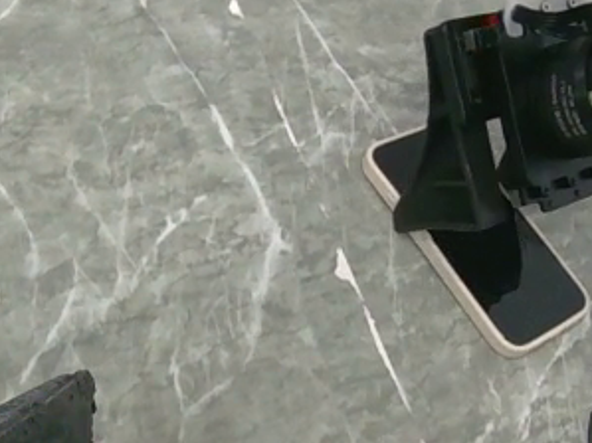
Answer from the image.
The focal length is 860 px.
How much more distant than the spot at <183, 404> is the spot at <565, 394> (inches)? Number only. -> 2.6
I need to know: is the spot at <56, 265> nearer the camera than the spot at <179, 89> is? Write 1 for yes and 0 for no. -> 1
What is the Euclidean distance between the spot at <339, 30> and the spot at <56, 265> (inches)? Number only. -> 10.2
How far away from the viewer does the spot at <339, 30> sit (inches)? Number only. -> 22.7
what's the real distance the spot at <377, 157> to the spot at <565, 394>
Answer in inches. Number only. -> 6.9
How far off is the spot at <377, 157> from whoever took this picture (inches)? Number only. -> 20.1
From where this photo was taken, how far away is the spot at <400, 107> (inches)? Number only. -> 21.7
